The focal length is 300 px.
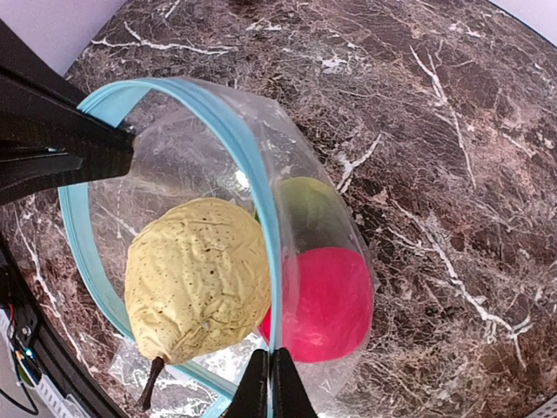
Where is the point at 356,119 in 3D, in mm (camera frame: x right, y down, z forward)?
(83, -87, 273)

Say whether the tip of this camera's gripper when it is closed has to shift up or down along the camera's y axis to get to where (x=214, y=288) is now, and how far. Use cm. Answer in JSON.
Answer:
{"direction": "up", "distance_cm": 2.4}

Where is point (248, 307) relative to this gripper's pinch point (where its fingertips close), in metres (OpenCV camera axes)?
(-0.009, -0.013, 0.019)

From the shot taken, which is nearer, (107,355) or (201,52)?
(107,355)

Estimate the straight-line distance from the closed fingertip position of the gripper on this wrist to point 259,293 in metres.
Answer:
0.031

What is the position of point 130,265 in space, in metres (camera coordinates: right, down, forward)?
(-0.057, 0.023, 0.111)

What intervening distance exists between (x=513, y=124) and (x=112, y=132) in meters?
0.353

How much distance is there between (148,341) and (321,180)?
0.676ft

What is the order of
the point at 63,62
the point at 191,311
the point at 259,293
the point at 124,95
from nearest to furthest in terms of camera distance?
the point at 124,95 → the point at 191,311 → the point at 259,293 → the point at 63,62

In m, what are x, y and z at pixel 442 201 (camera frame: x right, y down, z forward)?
(0.158, -0.007, 0.243)

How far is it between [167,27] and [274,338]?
423mm

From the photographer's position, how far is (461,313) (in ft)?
0.727

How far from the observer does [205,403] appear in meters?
0.250

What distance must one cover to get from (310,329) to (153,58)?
0.373m

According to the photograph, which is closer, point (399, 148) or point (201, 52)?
point (399, 148)

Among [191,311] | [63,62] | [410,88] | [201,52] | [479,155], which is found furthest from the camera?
[63,62]

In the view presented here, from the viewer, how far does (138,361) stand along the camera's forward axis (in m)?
0.271

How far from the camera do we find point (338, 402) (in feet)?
0.750

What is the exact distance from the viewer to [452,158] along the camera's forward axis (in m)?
0.247

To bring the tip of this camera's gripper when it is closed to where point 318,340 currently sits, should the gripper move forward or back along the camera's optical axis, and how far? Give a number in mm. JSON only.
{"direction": "forward", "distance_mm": 54}

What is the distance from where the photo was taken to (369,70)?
0.917 ft

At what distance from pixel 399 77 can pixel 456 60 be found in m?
0.082

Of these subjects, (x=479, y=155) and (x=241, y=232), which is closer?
(x=241, y=232)

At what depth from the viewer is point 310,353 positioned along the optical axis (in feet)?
0.486

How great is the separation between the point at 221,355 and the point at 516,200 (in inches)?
12.81

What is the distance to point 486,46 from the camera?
257mm

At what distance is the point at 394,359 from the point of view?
22.7 cm
